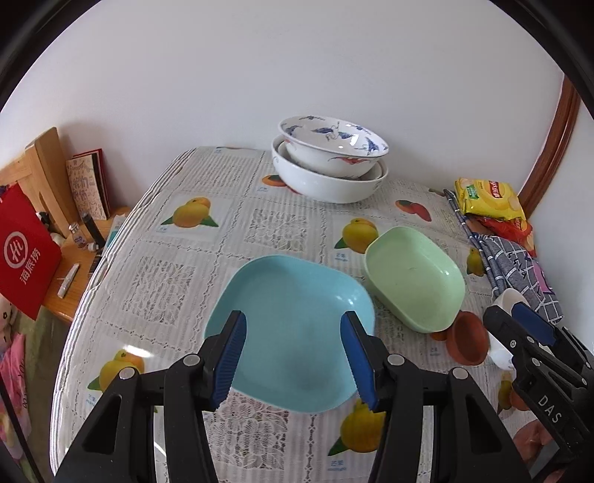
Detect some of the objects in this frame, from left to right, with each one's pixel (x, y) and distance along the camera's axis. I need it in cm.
blue plastic tray: [293, 357]; 20.1 cm
white bowl: [317, 186]; 30.2 cm
white bowl: [333, 147]; 40.0 cm
green plastic tray: [417, 281]; 28.3 cm
brown cup: [467, 341]; 20.9 cm

